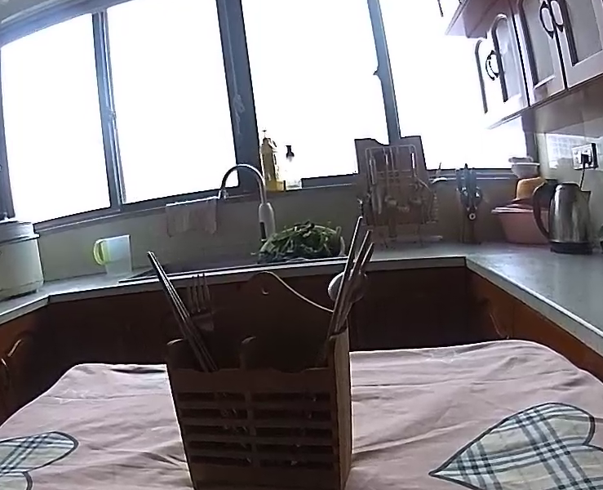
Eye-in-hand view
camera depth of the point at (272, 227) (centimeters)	195
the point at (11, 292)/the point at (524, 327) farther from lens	point at (11, 292)
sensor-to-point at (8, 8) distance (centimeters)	217
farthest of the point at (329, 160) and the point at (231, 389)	point at (329, 160)
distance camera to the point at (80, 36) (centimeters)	229
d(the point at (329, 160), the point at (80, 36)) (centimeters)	144
